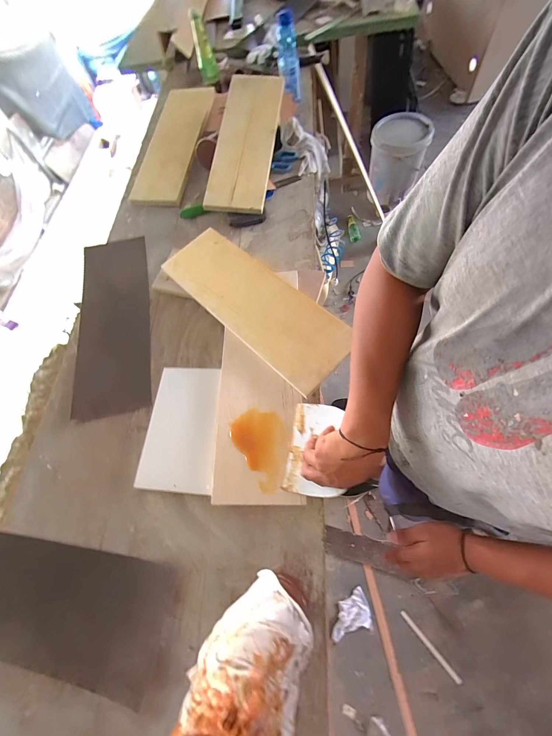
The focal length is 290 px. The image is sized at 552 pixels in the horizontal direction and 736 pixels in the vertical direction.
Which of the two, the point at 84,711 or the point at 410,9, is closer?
the point at 84,711

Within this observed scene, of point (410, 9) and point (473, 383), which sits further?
point (410, 9)

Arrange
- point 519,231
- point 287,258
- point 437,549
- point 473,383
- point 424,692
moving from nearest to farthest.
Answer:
point 519,231 < point 473,383 < point 437,549 < point 287,258 < point 424,692

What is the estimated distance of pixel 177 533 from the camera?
515 millimetres

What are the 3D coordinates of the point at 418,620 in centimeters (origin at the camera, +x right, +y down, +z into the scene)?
(49.7, 88.2, 101.9)

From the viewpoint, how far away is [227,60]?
1.06 metres

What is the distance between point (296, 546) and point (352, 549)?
804 mm

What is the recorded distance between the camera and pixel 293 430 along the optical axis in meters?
0.51

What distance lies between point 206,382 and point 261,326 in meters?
0.16

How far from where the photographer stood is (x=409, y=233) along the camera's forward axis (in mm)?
292

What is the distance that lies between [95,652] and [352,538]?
91.9 centimetres

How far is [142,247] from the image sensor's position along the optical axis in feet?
2.65

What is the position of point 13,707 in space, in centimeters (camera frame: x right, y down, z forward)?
(-39.7, 51.5, 44.2)

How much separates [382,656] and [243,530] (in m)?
0.96

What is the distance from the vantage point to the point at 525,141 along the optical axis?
0.616 feet

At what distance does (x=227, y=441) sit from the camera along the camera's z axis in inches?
21.39

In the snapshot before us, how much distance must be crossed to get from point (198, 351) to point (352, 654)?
1.16m

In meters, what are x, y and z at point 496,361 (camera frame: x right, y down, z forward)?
(0.174, -0.005, 0.231)

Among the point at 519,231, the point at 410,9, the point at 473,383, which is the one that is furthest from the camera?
the point at 410,9

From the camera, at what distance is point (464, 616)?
101.5cm

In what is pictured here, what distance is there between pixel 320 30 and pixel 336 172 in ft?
2.52

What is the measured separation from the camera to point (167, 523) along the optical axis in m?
0.53

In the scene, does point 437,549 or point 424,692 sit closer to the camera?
point 437,549
